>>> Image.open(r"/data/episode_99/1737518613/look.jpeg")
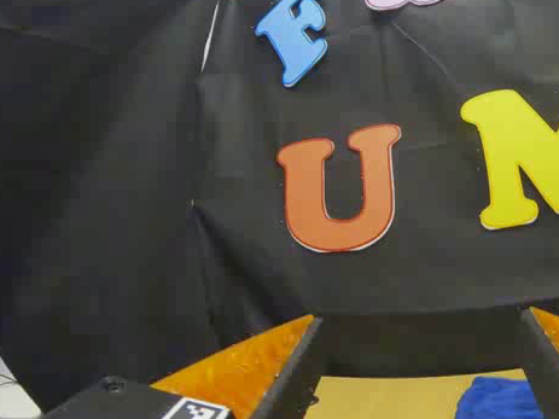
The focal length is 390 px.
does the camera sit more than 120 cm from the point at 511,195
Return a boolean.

False

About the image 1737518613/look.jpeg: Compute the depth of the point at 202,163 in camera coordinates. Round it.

About 98 cm

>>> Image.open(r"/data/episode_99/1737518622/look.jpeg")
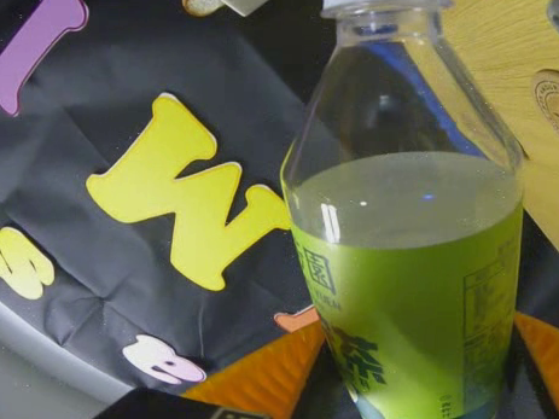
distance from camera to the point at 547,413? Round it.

About 6 cm

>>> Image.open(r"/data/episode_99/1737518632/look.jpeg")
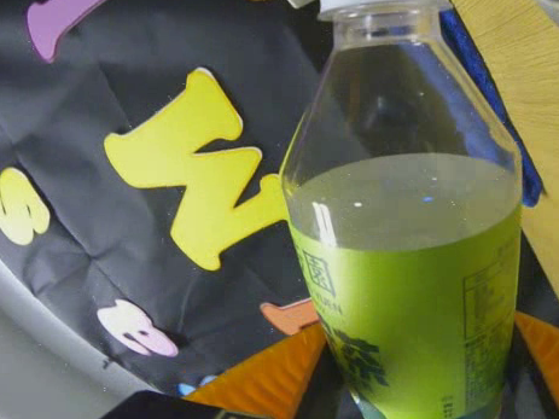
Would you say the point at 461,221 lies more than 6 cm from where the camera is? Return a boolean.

True

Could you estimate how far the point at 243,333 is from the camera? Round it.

About 84 cm

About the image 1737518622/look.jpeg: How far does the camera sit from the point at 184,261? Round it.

About 74 cm

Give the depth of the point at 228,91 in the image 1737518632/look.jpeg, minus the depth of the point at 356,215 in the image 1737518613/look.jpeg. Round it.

-11 cm

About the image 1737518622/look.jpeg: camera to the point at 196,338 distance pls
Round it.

About 84 cm

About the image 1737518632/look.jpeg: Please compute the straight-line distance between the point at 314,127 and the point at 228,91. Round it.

About 57 cm

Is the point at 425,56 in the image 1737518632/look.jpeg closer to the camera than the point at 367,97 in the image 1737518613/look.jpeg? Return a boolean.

True

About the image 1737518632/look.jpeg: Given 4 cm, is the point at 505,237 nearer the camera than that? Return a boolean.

False

